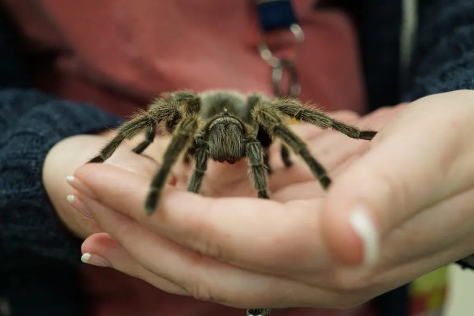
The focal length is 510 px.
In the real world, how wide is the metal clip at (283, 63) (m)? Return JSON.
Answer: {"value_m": 0.016}
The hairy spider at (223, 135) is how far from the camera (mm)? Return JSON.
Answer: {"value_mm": 187}
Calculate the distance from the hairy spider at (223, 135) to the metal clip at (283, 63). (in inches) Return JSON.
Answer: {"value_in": 2.8}
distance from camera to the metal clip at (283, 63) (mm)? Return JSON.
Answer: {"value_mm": 243}
